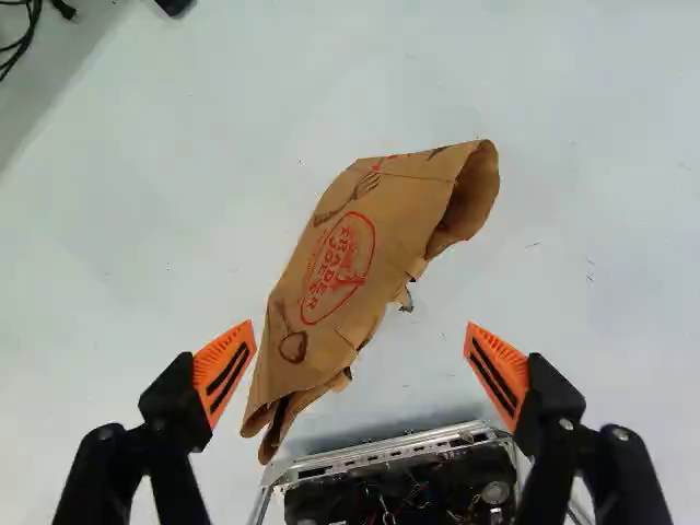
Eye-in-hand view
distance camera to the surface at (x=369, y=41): 489 mm.
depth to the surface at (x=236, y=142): 516 mm.
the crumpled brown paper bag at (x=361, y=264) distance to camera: 319 mm.
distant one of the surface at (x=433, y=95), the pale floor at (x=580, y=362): The pale floor at (x=580, y=362).
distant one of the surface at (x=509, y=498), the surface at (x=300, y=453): The surface at (x=300, y=453).
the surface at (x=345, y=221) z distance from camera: 383 mm.
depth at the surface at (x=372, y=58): 495 mm.
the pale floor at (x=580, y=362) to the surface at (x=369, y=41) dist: 831 mm.
